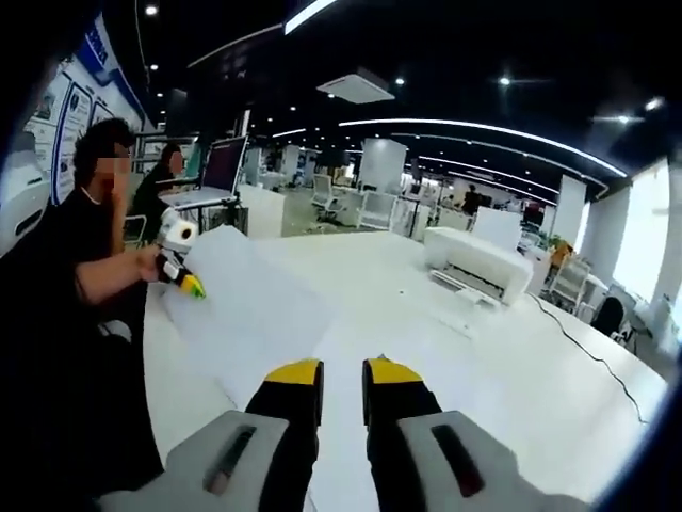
> How far from the camera would you say the spot at x=375, y=156 is in feet?
It's about 18.0 ft away.
> Tell me: the spot at x=486, y=92 or the spot at x=416, y=80, which is nearer the camera?
The spot at x=486, y=92 is nearer the lens.
> Which has the larger depth value, the spot at x=522, y=203 or the spot at x=227, y=164?
It's the spot at x=522, y=203.
> What's the camera depth reading for the spot at x=314, y=241 in feet?
Looks like 2.9 ft.
> If I'm looking through this camera, how far away is the spot at x=325, y=83 in feet?
Around 8.7 ft.
